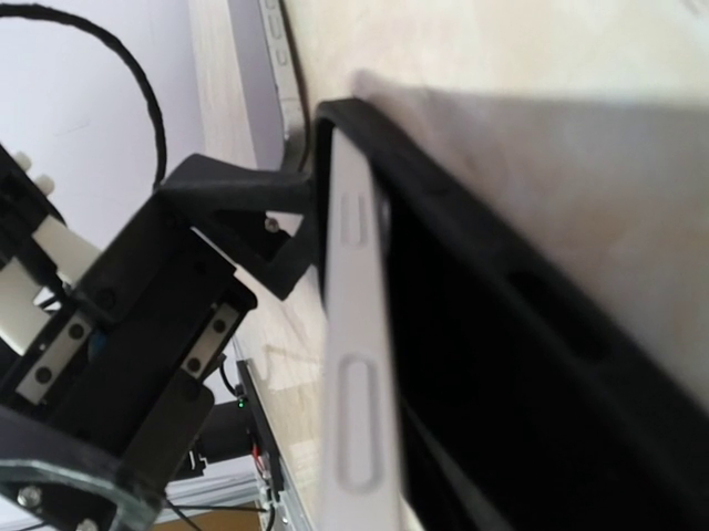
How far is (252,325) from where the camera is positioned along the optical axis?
51.3 cm

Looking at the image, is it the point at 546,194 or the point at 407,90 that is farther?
the point at 407,90

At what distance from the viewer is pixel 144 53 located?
2.144 ft

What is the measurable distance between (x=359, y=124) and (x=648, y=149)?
0.239 ft

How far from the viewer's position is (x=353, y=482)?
0.162 feet

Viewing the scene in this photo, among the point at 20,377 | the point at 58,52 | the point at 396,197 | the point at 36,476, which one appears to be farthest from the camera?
the point at 58,52

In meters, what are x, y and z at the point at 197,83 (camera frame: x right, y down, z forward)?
(-0.176, -0.213, 0.630)

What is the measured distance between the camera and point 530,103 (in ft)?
0.263

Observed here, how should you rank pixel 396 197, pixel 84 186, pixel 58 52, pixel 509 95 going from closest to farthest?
pixel 509 95 → pixel 396 197 → pixel 58 52 → pixel 84 186

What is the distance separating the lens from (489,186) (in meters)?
0.095

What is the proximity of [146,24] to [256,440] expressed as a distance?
0.510m

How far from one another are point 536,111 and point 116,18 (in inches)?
27.27

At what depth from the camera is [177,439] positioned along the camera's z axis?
194mm

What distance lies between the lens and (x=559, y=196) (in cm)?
7.8

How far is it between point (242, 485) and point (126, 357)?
74.0 centimetres

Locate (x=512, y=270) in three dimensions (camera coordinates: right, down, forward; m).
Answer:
(0.023, 0.001, 0.079)

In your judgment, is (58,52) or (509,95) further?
(58,52)

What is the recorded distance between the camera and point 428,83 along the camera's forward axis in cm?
10.9

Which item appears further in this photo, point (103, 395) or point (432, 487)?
point (103, 395)

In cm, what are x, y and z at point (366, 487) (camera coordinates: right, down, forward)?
(0.2, 2.0, 4.9)

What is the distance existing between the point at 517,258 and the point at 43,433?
0.402 feet

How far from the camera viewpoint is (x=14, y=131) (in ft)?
2.054

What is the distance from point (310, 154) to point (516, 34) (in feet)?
0.430
